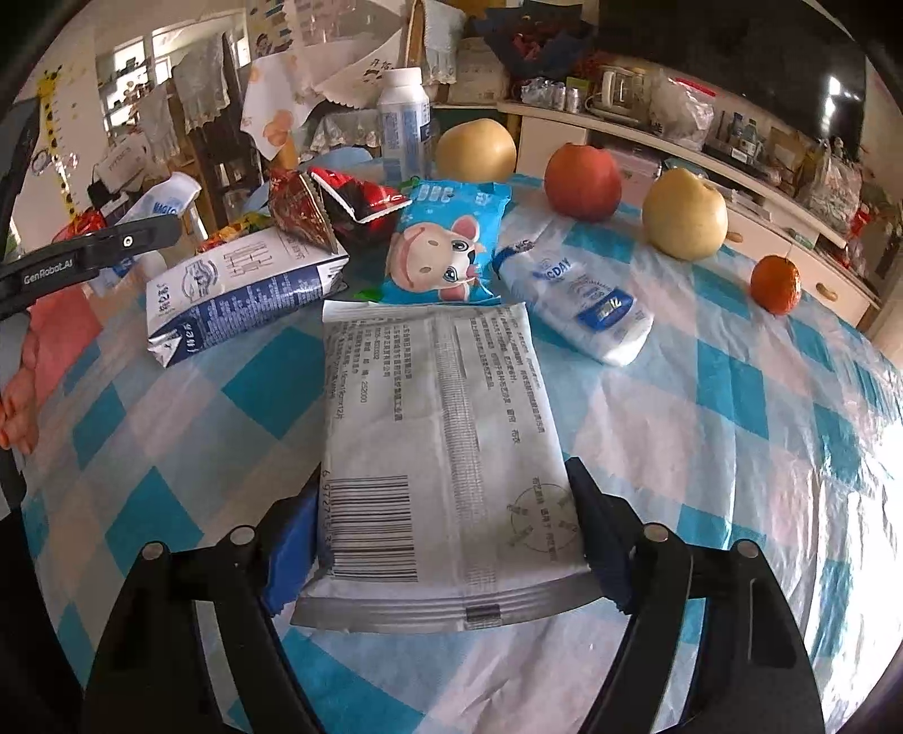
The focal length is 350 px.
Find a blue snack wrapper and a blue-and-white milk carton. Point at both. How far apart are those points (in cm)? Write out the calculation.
Blue snack wrapper: at (446, 243), depth: about 17.1 cm
Blue-and-white milk carton: at (243, 288), depth: about 15.8 cm
Offset in the image plane: about 11.1 cm
Depth offset = 17.1 - 15.8 = 1.3 cm
Distance = sqrt(offset in the image plane^2 + depth offset^2) = sqrt(11.1^2 + 1.3^2) = 11.2 cm
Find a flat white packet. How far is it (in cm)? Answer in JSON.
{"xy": [441, 429], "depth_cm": 10.4}
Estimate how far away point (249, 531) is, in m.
0.068
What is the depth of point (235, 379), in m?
0.158
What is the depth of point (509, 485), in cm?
9.4
